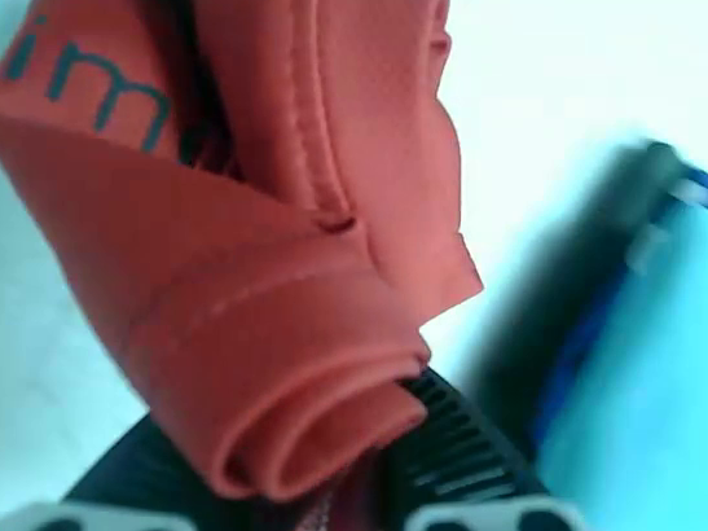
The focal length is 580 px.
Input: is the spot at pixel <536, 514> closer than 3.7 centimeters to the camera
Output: nope
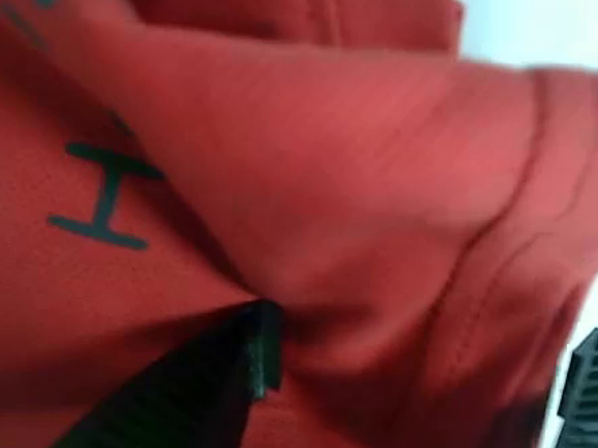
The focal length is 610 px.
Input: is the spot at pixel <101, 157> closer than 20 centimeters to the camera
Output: yep
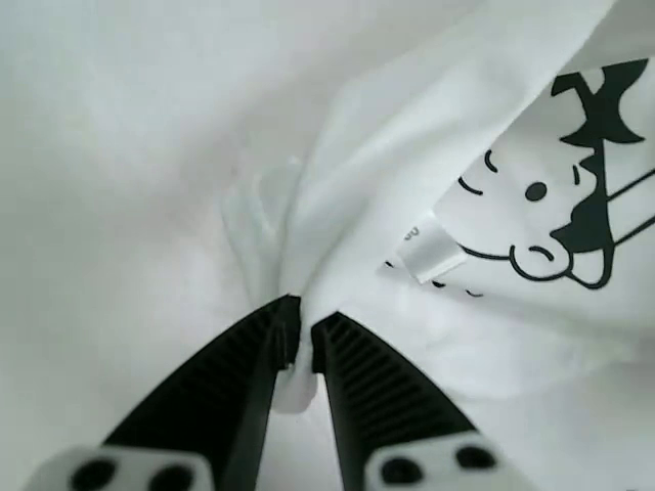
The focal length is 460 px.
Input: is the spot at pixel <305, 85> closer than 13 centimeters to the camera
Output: nope
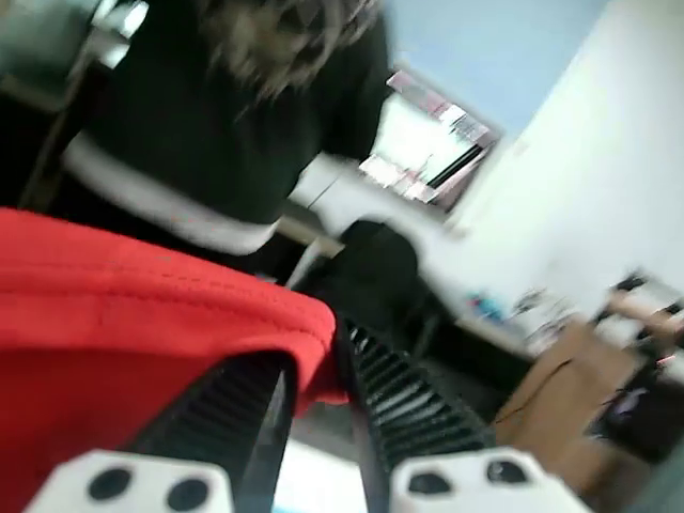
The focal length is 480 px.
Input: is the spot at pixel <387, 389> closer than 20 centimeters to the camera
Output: yep
